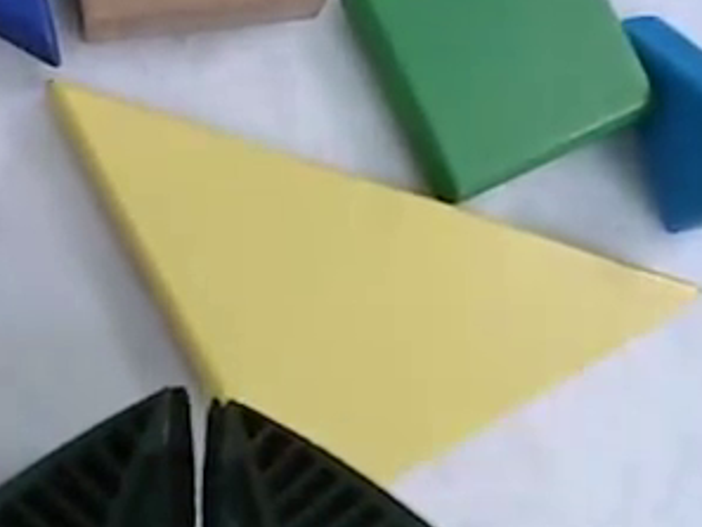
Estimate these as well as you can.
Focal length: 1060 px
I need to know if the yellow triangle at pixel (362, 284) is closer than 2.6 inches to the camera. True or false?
False.
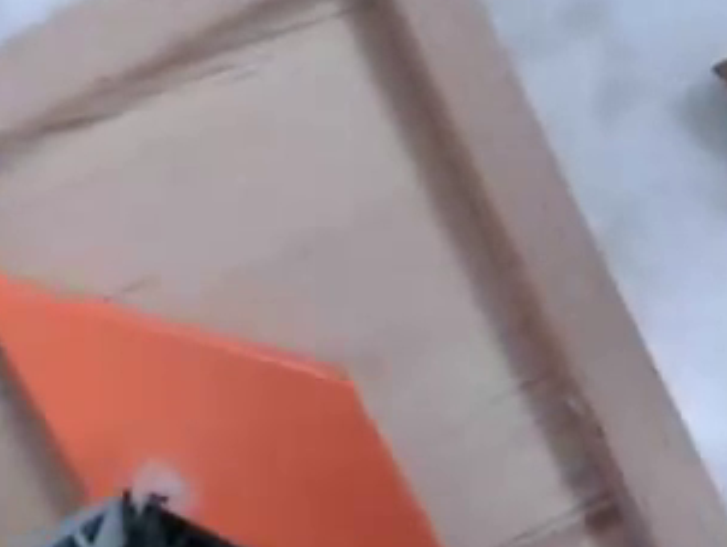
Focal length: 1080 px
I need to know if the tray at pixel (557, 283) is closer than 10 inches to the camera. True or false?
True.
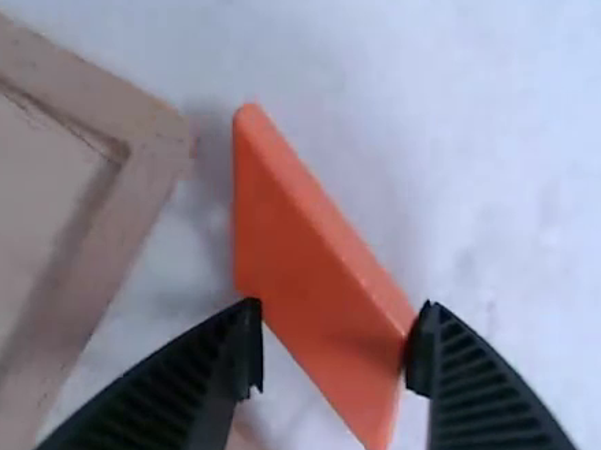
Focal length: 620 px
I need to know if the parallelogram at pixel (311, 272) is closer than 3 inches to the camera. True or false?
False.
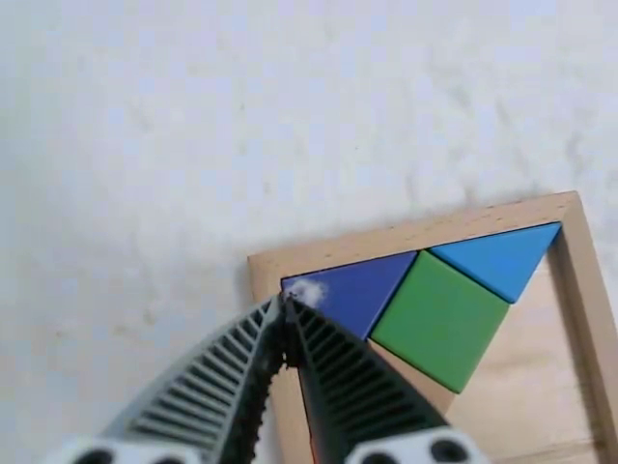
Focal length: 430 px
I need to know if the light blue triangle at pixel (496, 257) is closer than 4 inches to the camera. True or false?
False.
